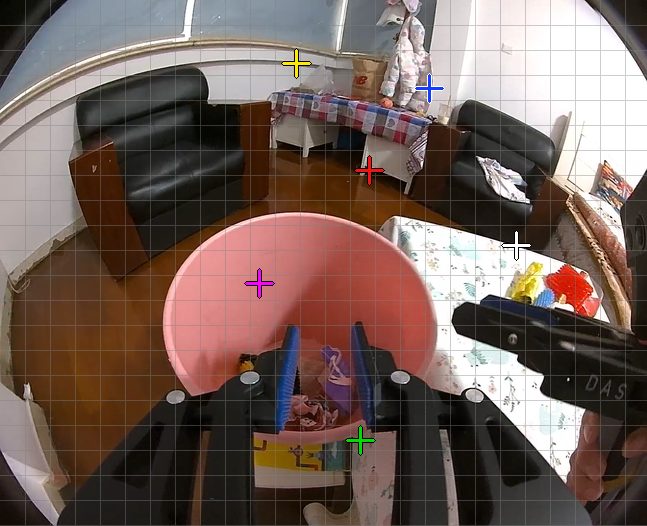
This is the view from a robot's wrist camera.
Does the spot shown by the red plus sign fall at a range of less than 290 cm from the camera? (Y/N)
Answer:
Y.
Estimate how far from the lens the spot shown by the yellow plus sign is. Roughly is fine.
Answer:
It's roughly 162 cm from the lens.
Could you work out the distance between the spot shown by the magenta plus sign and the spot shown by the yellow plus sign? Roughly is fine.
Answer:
The distance is about 222 cm.
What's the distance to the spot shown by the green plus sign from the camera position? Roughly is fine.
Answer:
I'd estimate 26 cm.
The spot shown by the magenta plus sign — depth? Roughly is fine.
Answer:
Close to 29 cm.
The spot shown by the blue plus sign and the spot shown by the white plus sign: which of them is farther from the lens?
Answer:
That would be the spot shown by the blue plus sign.
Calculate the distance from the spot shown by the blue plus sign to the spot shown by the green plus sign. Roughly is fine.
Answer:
Roughly 209 cm in a straight line.
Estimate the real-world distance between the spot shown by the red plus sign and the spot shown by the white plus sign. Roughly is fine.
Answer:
Estimated: 117 cm.
